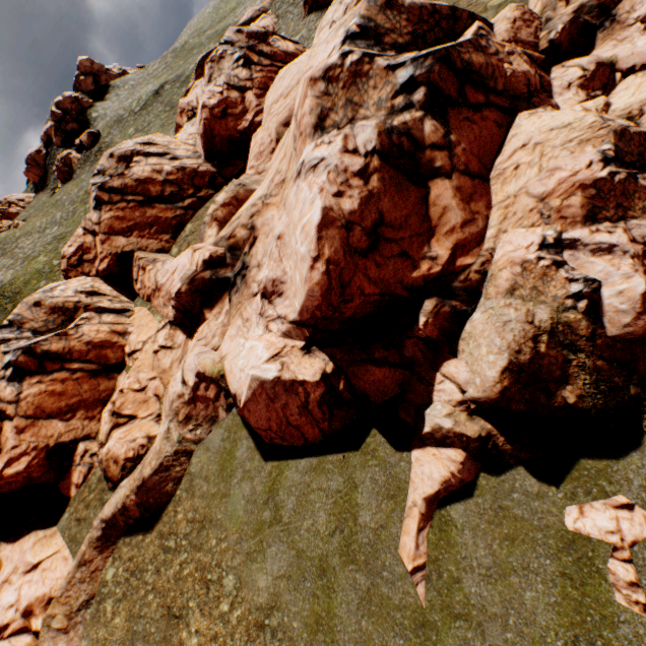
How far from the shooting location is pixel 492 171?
11.0 meters

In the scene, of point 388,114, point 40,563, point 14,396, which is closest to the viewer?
point 388,114

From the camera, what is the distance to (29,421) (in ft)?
64.8

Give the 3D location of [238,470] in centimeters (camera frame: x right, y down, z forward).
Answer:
(-360, 629, 1382)

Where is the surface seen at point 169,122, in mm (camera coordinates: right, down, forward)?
(-23136, -30176, 48920)

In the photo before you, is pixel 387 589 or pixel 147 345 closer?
pixel 387 589

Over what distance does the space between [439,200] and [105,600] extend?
21830 mm

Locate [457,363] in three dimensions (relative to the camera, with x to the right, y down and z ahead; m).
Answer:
(4.23, 1.26, 10.22)

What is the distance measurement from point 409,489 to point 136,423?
1550cm

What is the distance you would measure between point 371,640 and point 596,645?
17.2 feet

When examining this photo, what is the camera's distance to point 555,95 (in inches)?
503

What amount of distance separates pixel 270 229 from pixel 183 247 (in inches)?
534

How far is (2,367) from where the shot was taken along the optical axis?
20960 mm

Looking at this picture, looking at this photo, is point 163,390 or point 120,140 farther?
point 120,140

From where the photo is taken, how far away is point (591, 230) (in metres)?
8.41

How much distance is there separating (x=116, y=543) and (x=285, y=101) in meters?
30.0

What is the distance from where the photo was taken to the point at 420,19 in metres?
13.3

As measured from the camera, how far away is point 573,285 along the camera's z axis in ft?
27.3

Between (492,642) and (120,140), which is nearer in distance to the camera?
(492,642)

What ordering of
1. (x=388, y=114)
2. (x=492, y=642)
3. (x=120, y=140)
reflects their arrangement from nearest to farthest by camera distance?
(x=492, y=642) < (x=388, y=114) < (x=120, y=140)

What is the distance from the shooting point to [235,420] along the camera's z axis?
1521cm

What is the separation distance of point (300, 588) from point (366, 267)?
10.6m

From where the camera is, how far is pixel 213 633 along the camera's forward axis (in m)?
11.3
